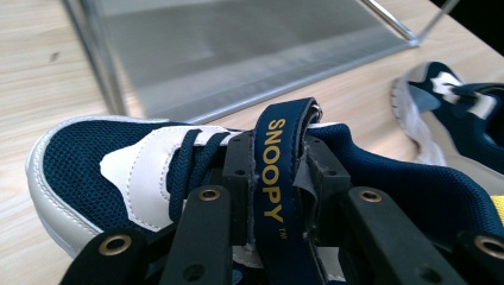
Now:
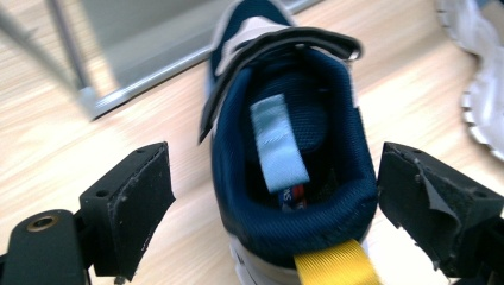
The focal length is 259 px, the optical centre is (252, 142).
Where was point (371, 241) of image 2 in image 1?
hidden
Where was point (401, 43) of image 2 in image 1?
[371, 125]
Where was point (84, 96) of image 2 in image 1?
hidden
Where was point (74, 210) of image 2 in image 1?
hidden
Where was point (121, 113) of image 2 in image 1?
hidden
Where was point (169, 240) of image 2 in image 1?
hidden
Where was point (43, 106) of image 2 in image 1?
hidden
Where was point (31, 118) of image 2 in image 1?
hidden
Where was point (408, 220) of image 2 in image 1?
on the gripper
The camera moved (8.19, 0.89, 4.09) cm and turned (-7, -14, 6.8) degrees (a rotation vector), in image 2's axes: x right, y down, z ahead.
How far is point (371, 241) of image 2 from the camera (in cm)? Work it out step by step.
Match in image 1: hidden, so can't triangulate
Estimated depth: about 16.7 cm
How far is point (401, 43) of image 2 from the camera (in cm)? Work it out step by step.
Match in image 1: (371, 125)
Lens distortion: small
Without the rotation = (371, 125) rotated by (7, 14, -6.8) degrees = (457, 66)
Shift in x = 457 - 401 = 56 px
Pixels from centre = 457 - 252 = 205 px
Depth = (focal length * move right - pixels from centre * move ahead) / shift = (259 * 8.19 - 205 * 4.09) / 56 = (2121.21 - 838.45) / 56 = 1282.76 / 56 = 22.9 cm
